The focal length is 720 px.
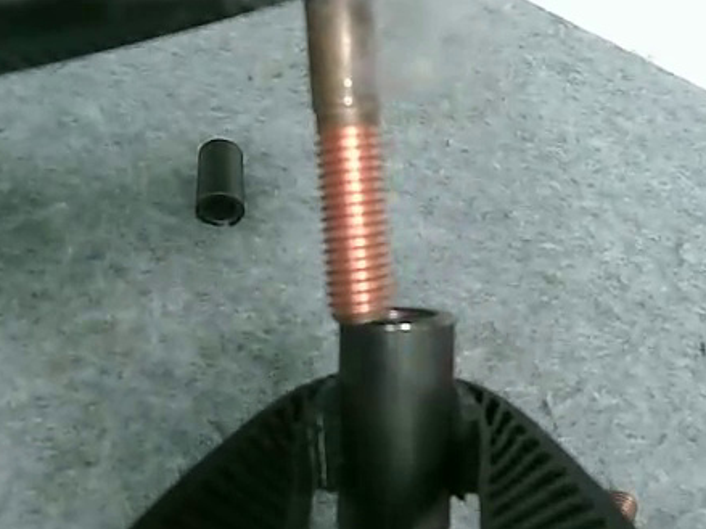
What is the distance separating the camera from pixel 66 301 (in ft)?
0.82

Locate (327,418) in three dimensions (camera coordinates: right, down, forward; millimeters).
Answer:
(-4, 24, 116)

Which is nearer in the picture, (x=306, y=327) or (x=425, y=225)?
(x=306, y=327)

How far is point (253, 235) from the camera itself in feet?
0.92

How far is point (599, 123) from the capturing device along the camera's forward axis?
374 millimetres

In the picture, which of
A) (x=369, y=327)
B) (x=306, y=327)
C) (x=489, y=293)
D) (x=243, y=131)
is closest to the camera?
(x=369, y=327)

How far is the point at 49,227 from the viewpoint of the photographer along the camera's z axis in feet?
0.89

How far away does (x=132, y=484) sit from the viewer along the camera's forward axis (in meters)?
0.21

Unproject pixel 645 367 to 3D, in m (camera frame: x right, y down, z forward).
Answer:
(0.106, 0.038, 0.255)

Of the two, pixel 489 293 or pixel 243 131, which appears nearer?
pixel 489 293

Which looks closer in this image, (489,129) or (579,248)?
(579,248)

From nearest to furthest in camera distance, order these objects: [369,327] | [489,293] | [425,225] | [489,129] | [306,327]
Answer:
[369,327] < [306,327] < [489,293] < [425,225] < [489,129]

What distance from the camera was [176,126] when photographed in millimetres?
323

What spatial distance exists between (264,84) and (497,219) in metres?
0.13

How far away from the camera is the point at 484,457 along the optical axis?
10.7 cm

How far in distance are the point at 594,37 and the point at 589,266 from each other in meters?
0.22

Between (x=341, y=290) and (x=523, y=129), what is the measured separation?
273 mm

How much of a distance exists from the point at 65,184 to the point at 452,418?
220mm

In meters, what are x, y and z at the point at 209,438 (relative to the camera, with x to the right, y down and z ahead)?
(-0.041, 0.051, 0.219)

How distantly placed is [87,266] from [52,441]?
68 mm

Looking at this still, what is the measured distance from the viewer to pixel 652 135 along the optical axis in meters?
0.37

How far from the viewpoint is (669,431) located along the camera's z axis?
236 mm

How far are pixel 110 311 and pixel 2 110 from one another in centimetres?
12.2
